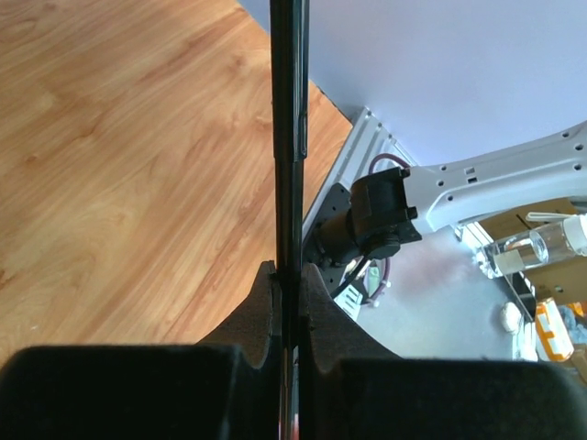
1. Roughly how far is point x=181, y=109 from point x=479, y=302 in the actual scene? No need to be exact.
Around 616mm.
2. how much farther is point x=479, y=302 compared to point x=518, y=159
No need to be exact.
Around 365mm.
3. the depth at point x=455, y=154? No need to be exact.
Around 727mm.
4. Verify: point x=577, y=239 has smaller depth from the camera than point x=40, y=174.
No.
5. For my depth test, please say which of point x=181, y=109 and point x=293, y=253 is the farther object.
Point x=181, y=109.
